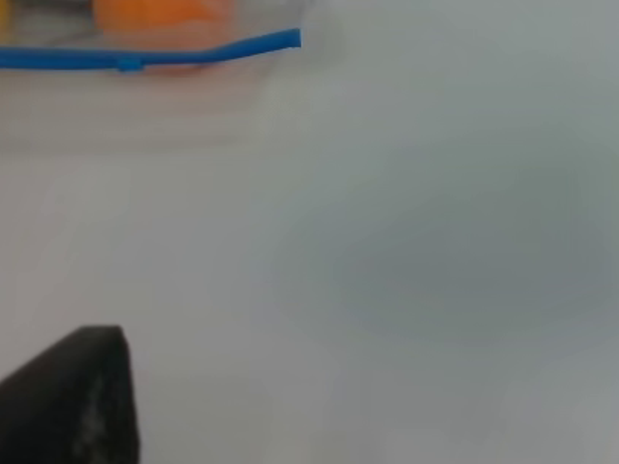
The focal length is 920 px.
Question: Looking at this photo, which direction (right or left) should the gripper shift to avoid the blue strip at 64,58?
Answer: right

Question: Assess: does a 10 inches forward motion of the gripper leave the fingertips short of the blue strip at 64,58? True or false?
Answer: true

